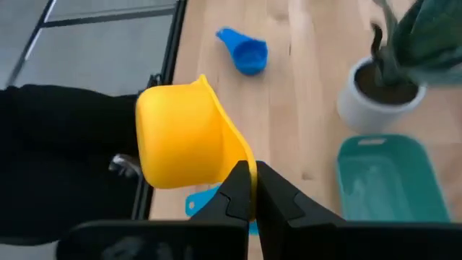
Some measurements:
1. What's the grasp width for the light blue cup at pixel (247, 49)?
About 59 millimeters across.
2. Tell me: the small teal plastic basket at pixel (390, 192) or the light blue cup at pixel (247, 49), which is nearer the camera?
The small teal plastic basket sits closer.
